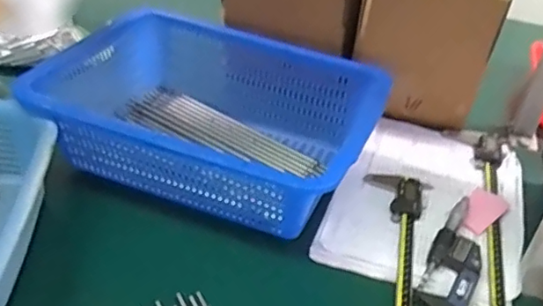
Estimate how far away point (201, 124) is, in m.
0.620
